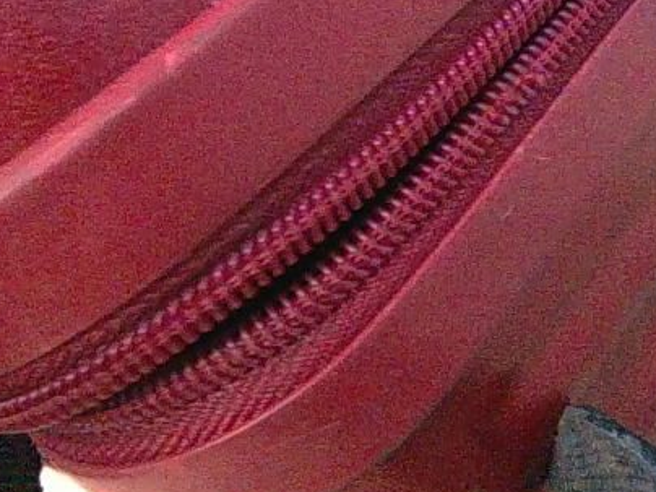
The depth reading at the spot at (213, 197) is 69 mm.
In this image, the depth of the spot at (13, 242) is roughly 61 mm.
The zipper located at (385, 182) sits 78 mm from the camera.
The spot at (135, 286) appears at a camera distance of 68 mm.
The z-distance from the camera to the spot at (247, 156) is 69 mm.
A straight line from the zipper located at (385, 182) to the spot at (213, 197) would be 22 mm long.
